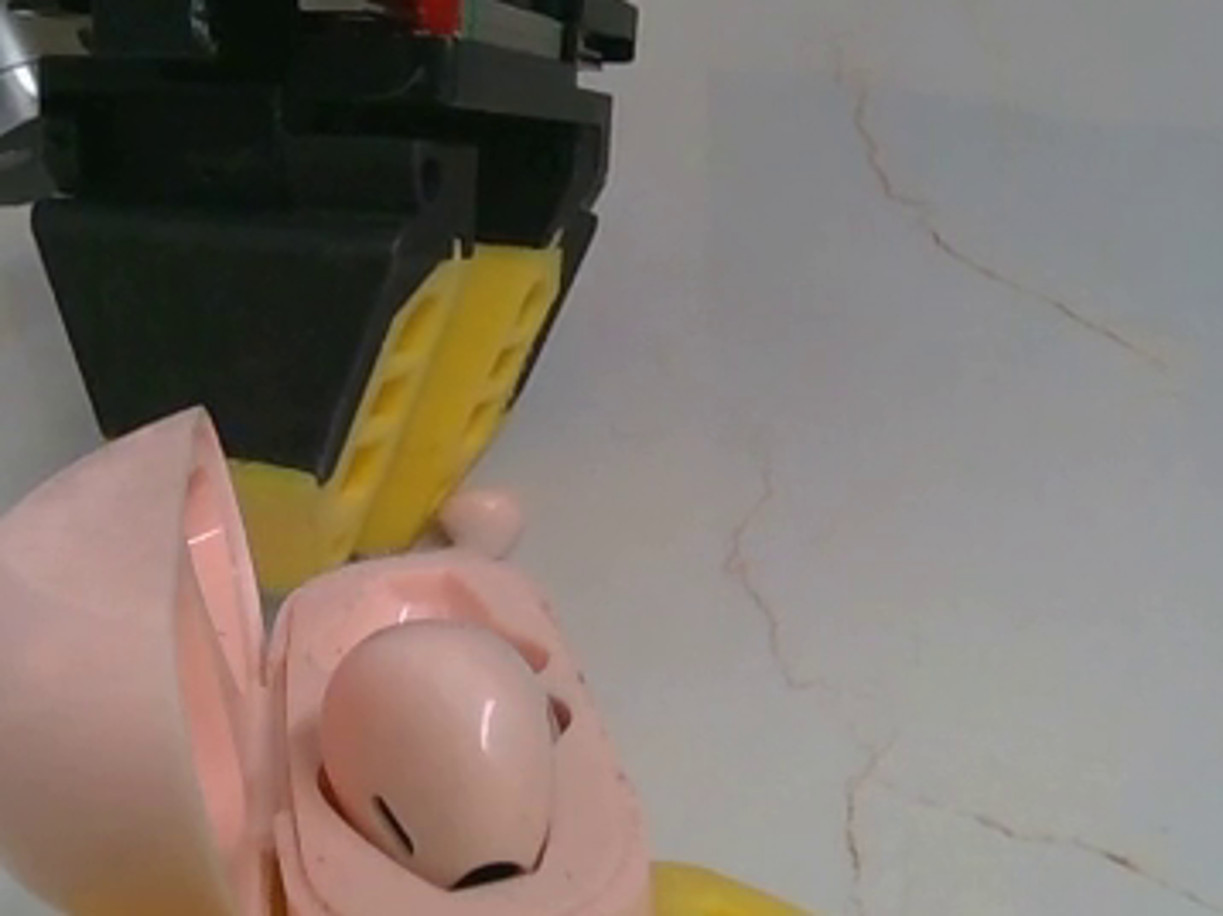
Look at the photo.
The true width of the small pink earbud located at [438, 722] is 1.3 centimetres.
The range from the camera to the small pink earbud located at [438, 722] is 7.0 centimetres.
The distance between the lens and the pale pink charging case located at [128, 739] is 6.3 centimetres.
